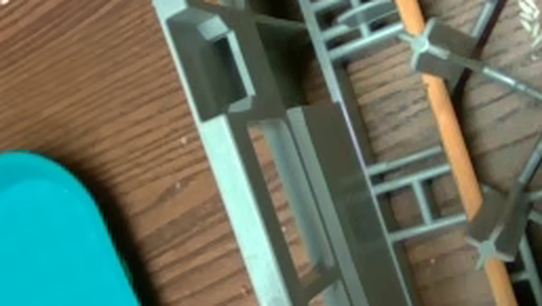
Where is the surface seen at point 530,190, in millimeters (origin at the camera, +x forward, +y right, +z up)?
(240, 92, -14)

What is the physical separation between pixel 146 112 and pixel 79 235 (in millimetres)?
70

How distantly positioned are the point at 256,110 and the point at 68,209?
164mm

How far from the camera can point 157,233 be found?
31.9 cm

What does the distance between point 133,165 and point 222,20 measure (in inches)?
5.37

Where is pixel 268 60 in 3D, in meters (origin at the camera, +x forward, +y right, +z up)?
(0.226, 0.000, 0.029)

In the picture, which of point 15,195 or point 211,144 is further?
point 15,195

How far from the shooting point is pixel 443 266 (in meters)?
0.264

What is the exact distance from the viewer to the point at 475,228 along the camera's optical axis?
0.172 metres

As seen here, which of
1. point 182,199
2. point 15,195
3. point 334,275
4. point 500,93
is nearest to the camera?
point 334,275

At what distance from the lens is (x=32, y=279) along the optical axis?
34.5 centimetres

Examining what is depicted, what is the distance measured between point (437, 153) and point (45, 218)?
195 mm

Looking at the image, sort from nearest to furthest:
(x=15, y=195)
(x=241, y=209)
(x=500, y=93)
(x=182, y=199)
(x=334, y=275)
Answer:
(x=241, y=209)
(x=334, y=275)
(x=500, y=93)
(x=182, y=199)
(x=15, y=195)

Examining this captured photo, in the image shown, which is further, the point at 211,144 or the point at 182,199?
the point at 182,199

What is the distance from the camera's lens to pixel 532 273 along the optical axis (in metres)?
0.236

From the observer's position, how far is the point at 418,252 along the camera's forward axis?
268mm

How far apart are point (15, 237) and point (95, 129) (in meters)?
0.073

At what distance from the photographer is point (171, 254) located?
0.316 meters

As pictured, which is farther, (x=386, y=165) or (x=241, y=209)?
(x=386, y=165)

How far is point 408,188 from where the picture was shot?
0.255 metres

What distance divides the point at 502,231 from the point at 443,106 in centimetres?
7.5

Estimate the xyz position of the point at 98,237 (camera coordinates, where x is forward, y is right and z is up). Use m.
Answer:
(0.322, -0.081, -0.040)

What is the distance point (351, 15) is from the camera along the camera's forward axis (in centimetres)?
25.5
